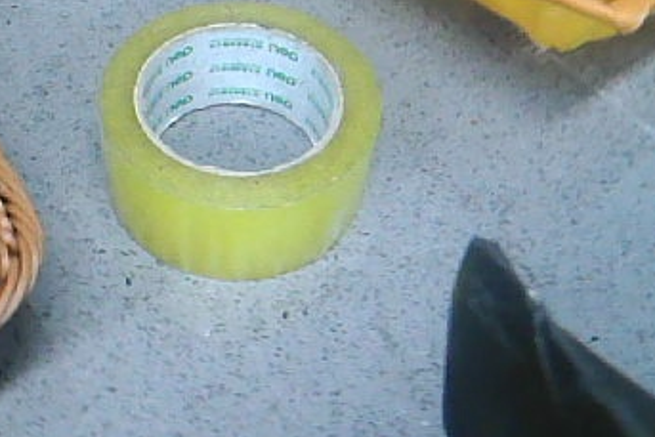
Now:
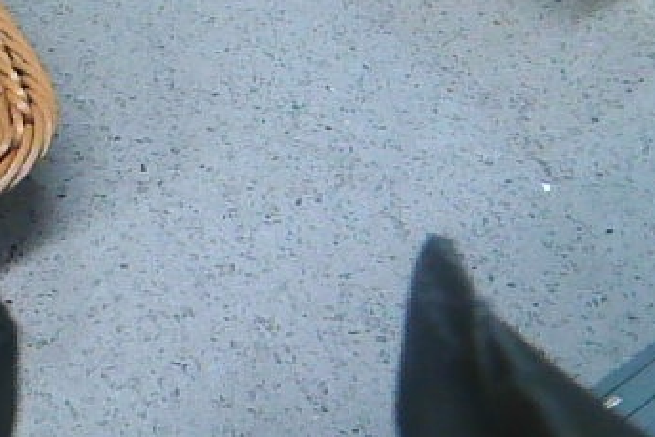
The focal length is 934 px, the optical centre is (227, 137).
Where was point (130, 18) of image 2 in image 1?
hidden
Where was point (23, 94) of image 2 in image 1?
[8, 224]
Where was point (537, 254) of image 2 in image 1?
hidden
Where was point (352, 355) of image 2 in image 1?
out of view
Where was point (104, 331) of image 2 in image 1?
out of view
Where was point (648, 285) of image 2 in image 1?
hidden
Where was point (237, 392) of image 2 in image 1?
out of view
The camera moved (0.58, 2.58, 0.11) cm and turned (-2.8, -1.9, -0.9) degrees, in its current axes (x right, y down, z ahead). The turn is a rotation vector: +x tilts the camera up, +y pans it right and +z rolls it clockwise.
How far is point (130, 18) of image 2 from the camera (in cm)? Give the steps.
Match in image 1: hidden, so can't triangulate
Estimated depth: about 41.4 cm
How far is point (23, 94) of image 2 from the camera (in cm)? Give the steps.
Match in image 1: (8, 224)
Lens distortion: small
Without the rotation = (8, 224) rotated by (2.8, 1.9, 0.9) degrees = (40, 175)
Disparity in y = 175 - 94 = 81 px
Pixels from centre = 175 - 137 = 38 px
Depth = (focal length * move down - pixels from centre * move ahead) / disparity = (934 * 2.58 - 38 * 0.11) / 81 = (2409.72 - 4.18) / 81 = 2405.54 / 81 = 29.7 cm
